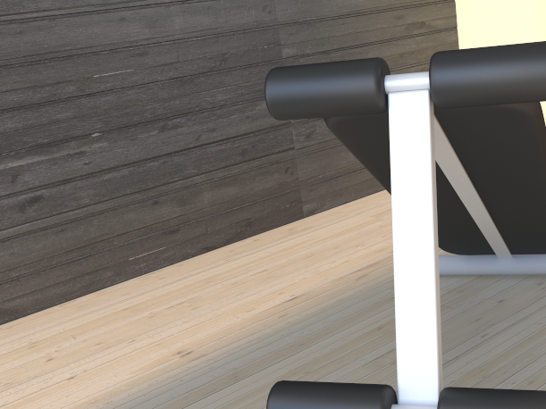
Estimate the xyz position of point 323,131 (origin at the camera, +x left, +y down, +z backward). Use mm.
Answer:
(-202, -293, -3177)

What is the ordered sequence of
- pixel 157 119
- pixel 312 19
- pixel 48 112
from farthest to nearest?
pixel 312 19 > pixel 157 119 > pixel 48 112

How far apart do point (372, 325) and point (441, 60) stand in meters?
1.10

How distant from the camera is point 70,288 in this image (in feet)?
8.54

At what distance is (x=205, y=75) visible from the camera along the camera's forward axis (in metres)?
2.82

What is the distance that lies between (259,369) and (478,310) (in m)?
0.60

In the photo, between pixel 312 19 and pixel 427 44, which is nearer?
pixel 312 19

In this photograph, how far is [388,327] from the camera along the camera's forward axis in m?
2.04

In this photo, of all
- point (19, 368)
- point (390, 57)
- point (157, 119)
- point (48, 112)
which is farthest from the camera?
point (390, 57)

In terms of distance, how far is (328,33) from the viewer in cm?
314

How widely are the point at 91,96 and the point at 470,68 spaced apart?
68.1 inches

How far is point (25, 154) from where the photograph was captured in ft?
8.08

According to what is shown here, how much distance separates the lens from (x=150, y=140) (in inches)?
107

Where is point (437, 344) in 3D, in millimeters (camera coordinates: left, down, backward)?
(-234, 199, -1118)

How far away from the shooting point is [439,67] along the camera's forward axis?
1091 millimetres

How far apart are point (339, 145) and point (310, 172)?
0.62 feet

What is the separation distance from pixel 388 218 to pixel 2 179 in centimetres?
138

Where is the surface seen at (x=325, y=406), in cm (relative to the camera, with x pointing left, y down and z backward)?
(-8, 29, -113)

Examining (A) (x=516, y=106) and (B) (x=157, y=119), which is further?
(B) (x=157, y=119)

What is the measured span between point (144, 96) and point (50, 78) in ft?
1.06

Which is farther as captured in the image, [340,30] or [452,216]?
[340,30]

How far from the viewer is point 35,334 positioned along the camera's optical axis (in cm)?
236

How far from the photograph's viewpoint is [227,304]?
236 cm
